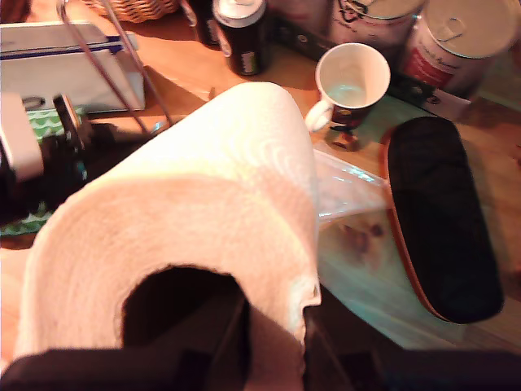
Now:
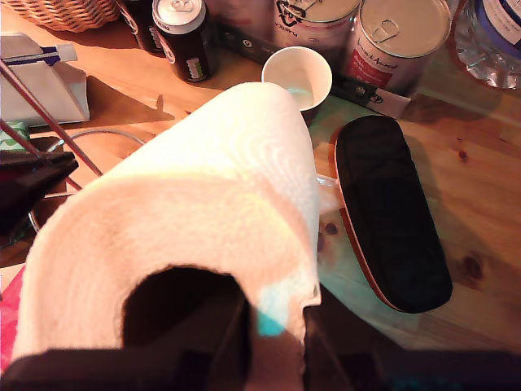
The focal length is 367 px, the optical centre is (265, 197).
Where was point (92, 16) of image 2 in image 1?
[152, 7]
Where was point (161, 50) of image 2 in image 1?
[216, 43]
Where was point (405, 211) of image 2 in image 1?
[458, 217]
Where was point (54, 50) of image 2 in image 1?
[118, 39]
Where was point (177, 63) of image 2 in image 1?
[232, 56]
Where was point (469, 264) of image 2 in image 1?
[520, 277]
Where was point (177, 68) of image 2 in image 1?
[231, 62]
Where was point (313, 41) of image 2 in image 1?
[372, 37]
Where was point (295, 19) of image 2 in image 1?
[355, 15]
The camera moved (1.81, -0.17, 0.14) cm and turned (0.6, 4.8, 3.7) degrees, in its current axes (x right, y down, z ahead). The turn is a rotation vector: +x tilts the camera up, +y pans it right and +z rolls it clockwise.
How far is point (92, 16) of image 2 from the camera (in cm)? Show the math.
Same point in image 1: (152, 7)
Lens distortion: small
Without the rotation = (152, 7) rotated by (-0.6, -4.8, -3.7) degrees = (106, 15)
Shift in x = 106 - 92 = 14 px
Pixels from centre = 106 - 265 = -159 px
Depth = (focal length * move right - pixels from centre * move ahead) / shift = (367 * 1.81 - (-159) * 0.14) / 14 = (664.27 - (-22.26)) / 14 = 686.53 / 14 = 49.0 cm
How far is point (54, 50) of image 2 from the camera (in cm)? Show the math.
Same point in image 1: (118, 39)
Lens distortion: small
Without the rotation = (118, 39) rotated by (-0.6, -4.8, -3.7) degrees = (71, 49)
Shift in x = 71 - 54 = 17 px
Pixels from centre = 71 - 265 = -194 px
Depth = (focal length * move right - pixels from centre * move ahead) / shift = (367 * 1.81 - (-194) * 0.14) / 17 = (664.27 - (-27.16)) / 17 = 691.43 / 17 = 40.7 cm
